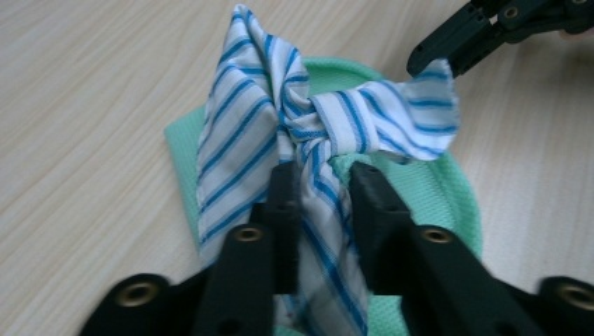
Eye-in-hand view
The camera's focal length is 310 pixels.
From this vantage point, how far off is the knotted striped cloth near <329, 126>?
Approx. 9.9 cm

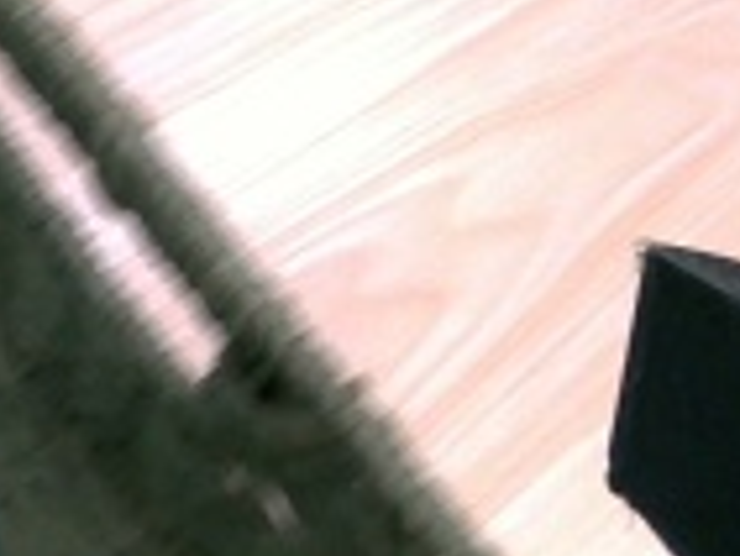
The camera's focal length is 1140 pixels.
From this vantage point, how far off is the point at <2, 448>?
Approx. 24.7 cm

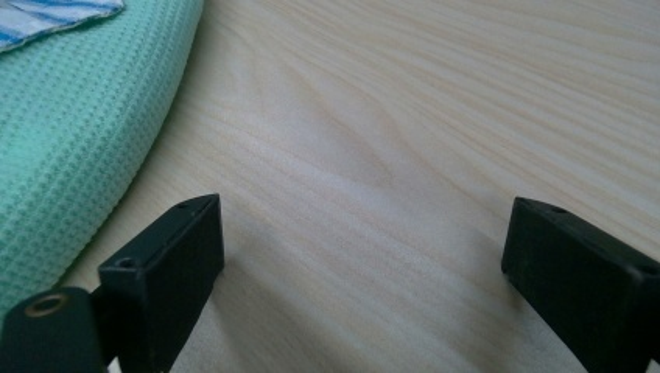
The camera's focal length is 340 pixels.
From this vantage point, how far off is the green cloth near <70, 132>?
Approx. 9.1 cm

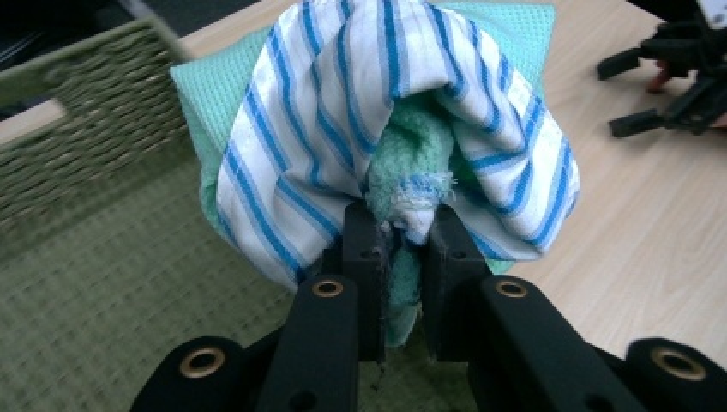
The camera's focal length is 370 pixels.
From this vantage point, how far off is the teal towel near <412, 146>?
Approx. 9.3 cm

